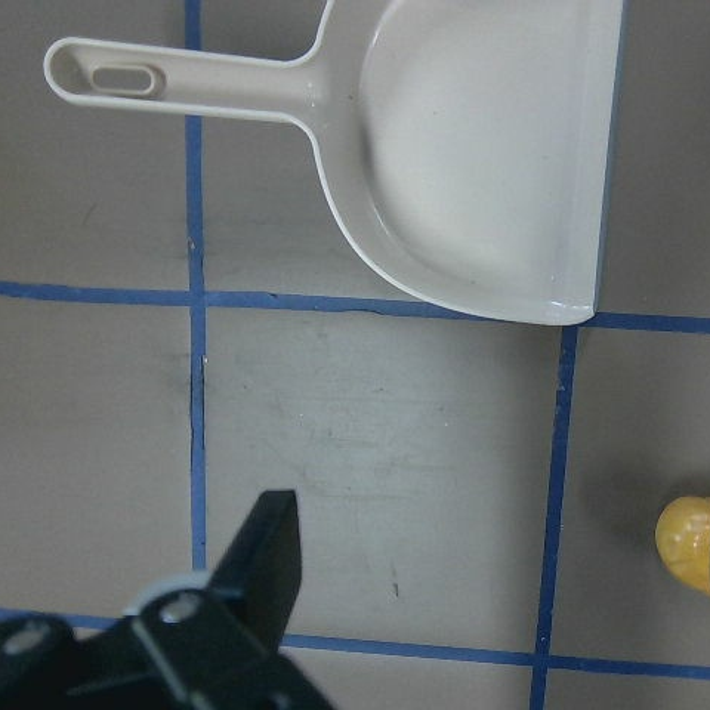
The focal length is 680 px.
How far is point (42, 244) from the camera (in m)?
0.437
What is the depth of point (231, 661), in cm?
8.8
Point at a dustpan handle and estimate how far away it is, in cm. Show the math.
Location: (92, 73)
Edges: (45, 71), (324, 91)
Size in pixels = √((324 − 45)² + (91 − 71)²) = 280 px
True size ≈ 15.1 cm
Depth = focal length × true size / size in pixels = 680 × 15.1 / 280 = 36.7 cm
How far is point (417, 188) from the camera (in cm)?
42.9
